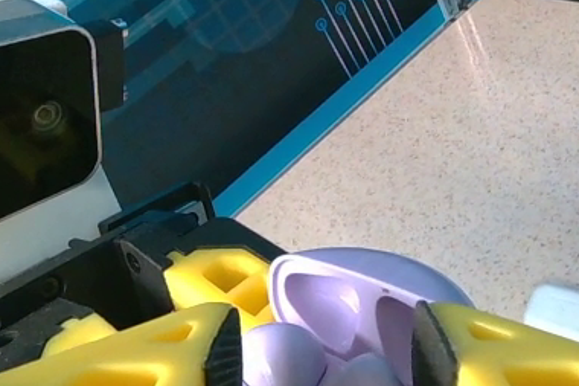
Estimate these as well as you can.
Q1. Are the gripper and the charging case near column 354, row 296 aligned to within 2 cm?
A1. Yes

